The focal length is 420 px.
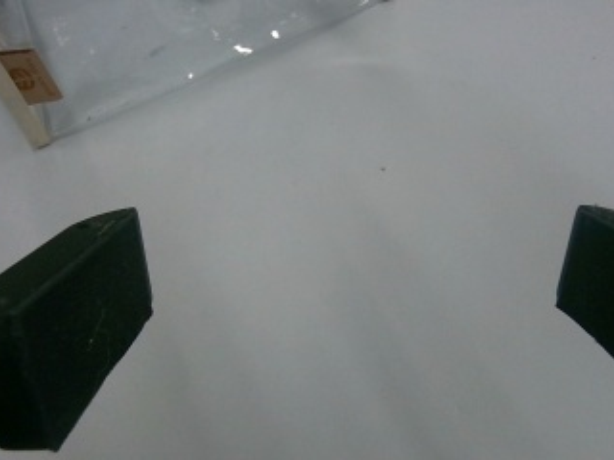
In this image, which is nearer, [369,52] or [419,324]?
[419,324]

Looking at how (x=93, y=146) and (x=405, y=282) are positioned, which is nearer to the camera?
(x=405, y=282)

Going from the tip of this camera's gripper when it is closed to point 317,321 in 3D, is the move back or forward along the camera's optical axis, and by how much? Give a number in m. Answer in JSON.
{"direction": "forward", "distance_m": 0.084}

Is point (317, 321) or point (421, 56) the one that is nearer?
point (317, 321)

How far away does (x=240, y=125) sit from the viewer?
24.7cm

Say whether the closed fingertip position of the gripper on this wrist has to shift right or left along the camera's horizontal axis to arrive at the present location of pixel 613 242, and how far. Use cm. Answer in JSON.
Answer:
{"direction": "right", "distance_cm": 4.3}

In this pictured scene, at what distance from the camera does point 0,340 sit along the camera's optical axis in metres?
0.056

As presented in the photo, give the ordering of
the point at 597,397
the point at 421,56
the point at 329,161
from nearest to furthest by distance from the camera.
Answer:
the point at 597,397
the point at 329,161
the point at 421,56

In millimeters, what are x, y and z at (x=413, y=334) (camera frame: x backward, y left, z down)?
(-189, -49, 48)

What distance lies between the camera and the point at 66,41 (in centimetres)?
29.1

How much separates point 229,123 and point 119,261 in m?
0.183

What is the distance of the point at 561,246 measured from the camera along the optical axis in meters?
0.200

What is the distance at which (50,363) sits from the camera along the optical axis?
0.202 ft

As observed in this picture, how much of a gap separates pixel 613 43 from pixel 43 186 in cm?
35.1

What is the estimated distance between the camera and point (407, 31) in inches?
10.51

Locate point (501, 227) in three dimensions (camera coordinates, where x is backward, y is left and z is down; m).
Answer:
(-0.206, -0.099, -0.001)

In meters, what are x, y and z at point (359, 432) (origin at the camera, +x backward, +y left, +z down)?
(-0.175, -0.022, 0.086)

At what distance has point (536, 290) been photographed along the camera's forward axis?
192 mm

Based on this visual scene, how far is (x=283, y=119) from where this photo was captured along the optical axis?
246 millimetres

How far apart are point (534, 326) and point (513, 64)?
0.160 m

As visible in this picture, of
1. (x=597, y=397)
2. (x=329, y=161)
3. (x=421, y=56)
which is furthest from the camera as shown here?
(x=421, y=56)

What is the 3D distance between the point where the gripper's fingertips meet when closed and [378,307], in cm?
9.1

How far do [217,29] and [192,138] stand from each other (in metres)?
0.089

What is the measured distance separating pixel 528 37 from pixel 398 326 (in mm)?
204

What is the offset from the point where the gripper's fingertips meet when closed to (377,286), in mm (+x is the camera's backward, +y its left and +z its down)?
(-88, -21, 19)

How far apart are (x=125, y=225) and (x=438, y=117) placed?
202 millimetres

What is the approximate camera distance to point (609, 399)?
0.560 feet
